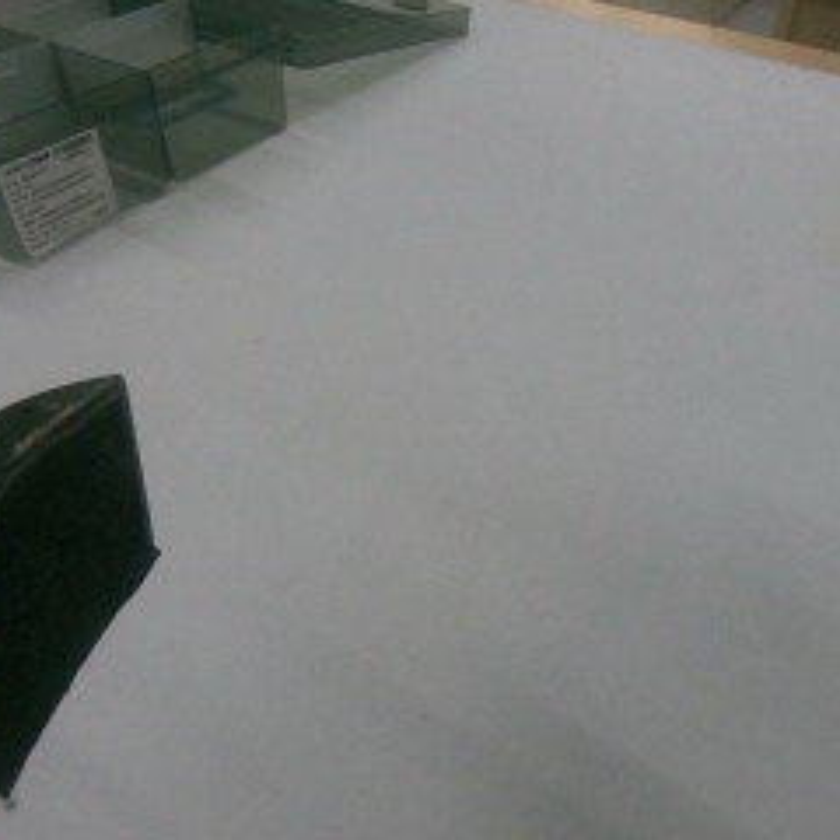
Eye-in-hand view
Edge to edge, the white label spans 0.03 metres.
